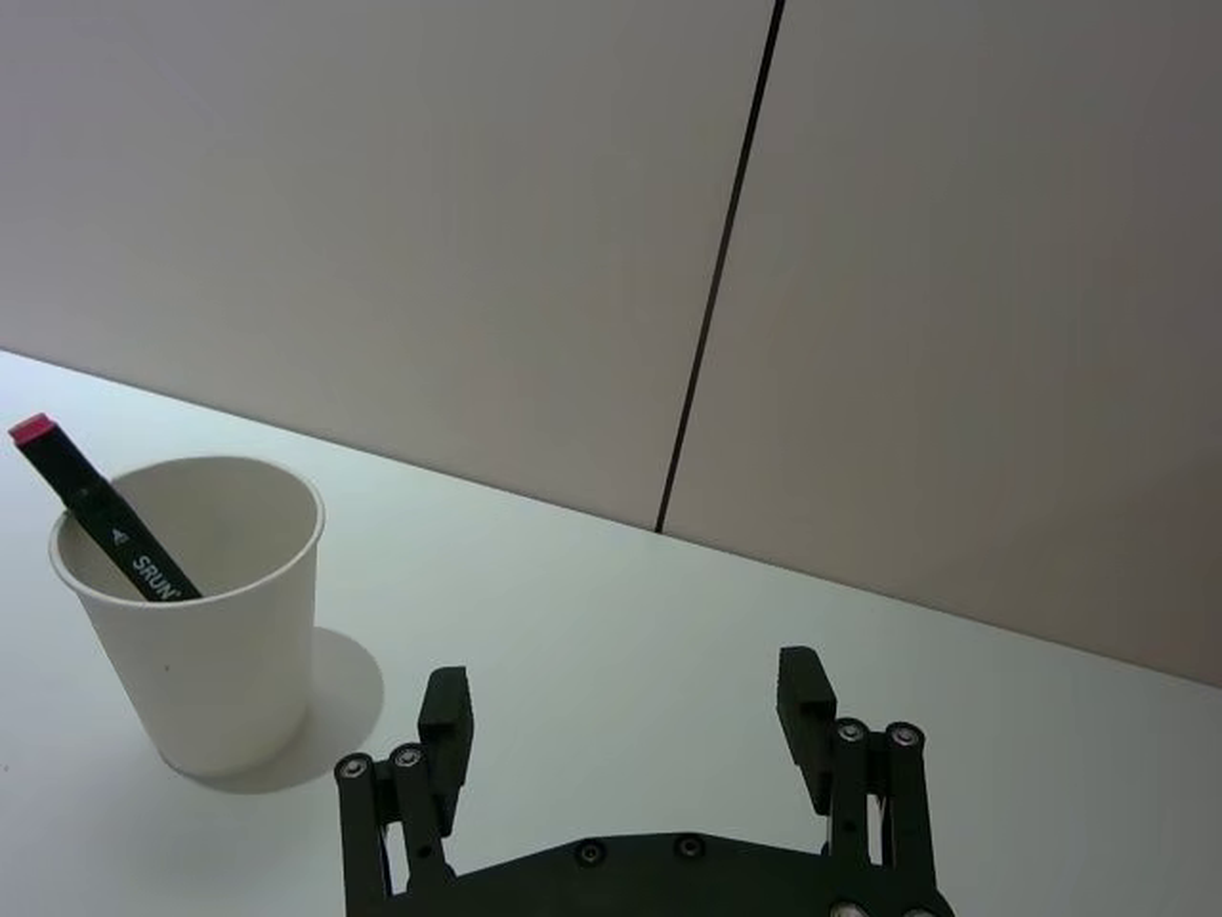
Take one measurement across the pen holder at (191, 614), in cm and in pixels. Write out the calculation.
True size ≈ 13.2 cm
Edges: (148, 467), (301, 731)
Size in the image = sqrt((301 - 148)^2 + (731 - 467)^2) = 305 px
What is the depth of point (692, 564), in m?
0.475
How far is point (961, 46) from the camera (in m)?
0.318
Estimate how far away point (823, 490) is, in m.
0.448
